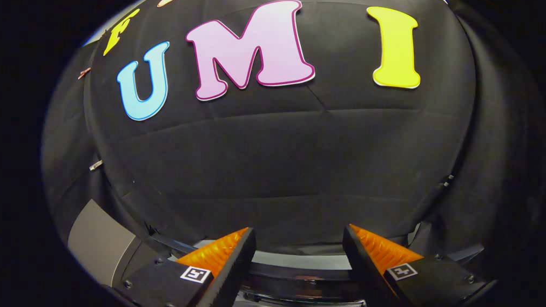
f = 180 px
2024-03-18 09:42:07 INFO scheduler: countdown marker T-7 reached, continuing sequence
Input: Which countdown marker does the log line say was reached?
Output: T-7
Input: Along the viewing direction, how far away is the spot at (425,211)? Answer in inches.
Output: Approximately 21.8 inches.
Input: Measure how far the spot at (186,220) and the spot at (394,175) are from each other. Answer in inches.
Output: Approximately 40.8 inches.
Input: Compare the depth of the spot at (195,179) and the black cloth wall seen at (296,166). Which is farther?
Output: The spot at (195,179).
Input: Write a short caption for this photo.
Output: Gripper facing colourful letters on black cloth
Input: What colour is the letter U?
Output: The letter U is light blue.
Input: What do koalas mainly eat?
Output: Eucalyptus leaves
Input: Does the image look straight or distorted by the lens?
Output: Distorted, like a fisheye view
Input: Can you estimate how far the spot at (243,126) is from the black cloth wall seen at (296,166)? Answer in inches.
Output: Approximately 8.7 inches.
